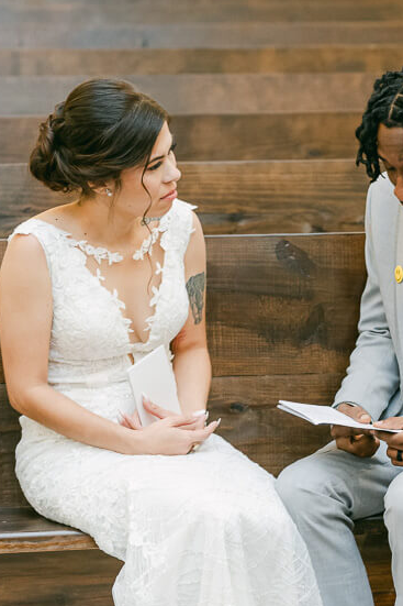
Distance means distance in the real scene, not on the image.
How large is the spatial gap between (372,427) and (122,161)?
1.93ft

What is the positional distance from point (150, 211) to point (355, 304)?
1.70 ft

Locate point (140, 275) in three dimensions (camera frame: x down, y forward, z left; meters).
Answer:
(-0.05, 2.50, 0.10)

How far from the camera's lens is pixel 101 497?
2.32 m

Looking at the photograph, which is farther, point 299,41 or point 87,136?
point 299,41

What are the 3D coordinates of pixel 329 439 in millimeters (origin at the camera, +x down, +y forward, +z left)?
(257, 2762, -243)

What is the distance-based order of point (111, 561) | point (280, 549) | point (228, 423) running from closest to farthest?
point (280, 549)
point (228, 423)
point (111, 561)

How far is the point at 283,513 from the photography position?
7.49ft

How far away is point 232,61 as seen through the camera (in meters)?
4.52

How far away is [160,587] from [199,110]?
208cm

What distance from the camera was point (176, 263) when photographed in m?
2.54

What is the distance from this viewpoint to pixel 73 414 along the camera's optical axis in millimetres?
2406

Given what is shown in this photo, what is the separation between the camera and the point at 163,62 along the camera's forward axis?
447cm

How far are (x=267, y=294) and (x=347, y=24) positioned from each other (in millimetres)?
2618

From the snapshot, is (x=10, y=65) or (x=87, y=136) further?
(x=10, y=65)

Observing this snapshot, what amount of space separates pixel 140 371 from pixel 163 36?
2814 mm

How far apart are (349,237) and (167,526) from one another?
0.76 metres

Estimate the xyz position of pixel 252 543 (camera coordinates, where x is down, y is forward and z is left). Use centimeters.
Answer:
(37, 225, -8)

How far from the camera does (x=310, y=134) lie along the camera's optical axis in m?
3.72

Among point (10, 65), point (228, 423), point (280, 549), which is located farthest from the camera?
point (10, 65)

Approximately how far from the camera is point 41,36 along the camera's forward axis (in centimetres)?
515

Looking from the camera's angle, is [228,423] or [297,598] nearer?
[297,598]

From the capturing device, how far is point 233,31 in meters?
5.14
